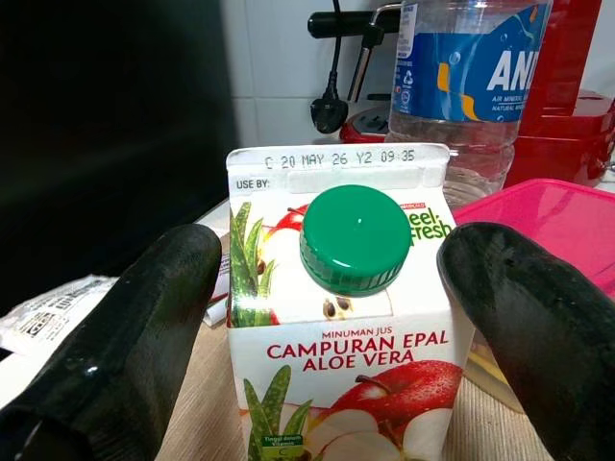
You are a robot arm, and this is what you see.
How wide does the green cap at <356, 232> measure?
0.026 metres.
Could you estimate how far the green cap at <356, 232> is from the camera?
0.092 metres.
